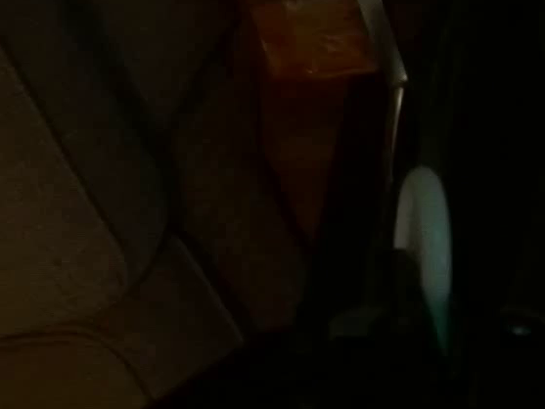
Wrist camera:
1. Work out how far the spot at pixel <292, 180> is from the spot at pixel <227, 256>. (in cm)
25.7 cm.
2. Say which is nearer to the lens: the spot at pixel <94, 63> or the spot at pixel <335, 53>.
The spot at pixel <94, 63>.
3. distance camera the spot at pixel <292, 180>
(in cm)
96.2 cm.
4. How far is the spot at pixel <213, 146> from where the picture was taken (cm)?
76.0 cm.
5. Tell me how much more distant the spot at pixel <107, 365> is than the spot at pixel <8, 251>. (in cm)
7.8 cm.
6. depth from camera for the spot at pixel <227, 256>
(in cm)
73.0 cm.
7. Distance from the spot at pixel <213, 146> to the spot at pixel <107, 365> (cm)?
27.3 cm.
